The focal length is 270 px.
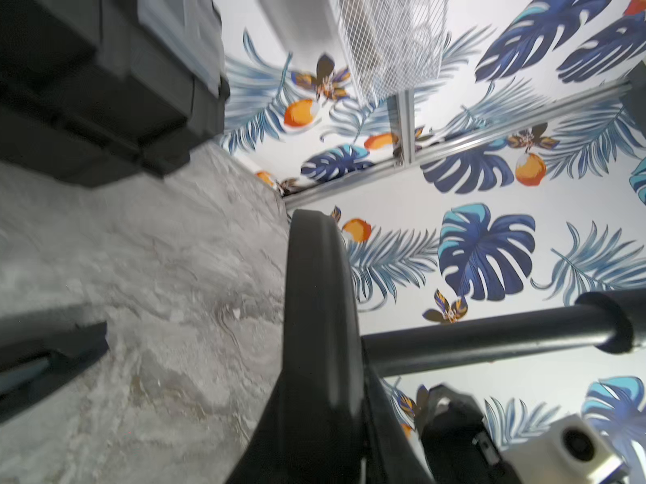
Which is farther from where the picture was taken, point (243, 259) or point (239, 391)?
point (243, 259)

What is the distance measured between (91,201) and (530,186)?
2.934ft

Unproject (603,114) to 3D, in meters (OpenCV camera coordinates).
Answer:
(0.734, -0.312, 0.666)

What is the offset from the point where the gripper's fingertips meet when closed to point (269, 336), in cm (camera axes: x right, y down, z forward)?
(-11.5, 13.6, 48.0)

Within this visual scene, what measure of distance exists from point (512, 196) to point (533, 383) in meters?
0.423

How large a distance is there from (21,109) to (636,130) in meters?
1.092

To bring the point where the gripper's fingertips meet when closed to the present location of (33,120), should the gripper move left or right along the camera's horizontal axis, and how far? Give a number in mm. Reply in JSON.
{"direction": "left", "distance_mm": 189}

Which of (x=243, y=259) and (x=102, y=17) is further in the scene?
(x=243, y=259)

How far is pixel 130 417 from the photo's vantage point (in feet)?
0.958

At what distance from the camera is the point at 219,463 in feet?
1.261

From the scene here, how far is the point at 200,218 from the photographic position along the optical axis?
464 millimetres

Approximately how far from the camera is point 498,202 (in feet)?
2.320

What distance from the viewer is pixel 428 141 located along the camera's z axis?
2.450 ft

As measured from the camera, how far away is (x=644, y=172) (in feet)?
2.024

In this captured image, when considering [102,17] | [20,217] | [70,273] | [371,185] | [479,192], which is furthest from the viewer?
[371,185]

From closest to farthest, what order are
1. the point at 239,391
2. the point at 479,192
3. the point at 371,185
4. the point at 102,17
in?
the point at 102,17, the point at 239,391, the point at 479,192, the point at 371,185

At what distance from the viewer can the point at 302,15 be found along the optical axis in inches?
13.95

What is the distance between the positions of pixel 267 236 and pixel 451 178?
0.537 meters

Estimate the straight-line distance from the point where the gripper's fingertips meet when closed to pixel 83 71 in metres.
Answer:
0.195

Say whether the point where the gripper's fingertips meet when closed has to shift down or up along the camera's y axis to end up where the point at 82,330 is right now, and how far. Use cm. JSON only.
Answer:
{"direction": "down", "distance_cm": 2.5}

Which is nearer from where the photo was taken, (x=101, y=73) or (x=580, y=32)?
(x=101, y=73)

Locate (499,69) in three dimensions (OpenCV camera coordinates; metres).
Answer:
(0.368, -0.336, 0.534)

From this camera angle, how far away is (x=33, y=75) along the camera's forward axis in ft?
0.493

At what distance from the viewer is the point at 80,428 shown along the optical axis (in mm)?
251

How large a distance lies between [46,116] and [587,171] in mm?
980

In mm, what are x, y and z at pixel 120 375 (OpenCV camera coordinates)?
(-206, 127, 291)

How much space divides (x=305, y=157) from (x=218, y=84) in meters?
0.480
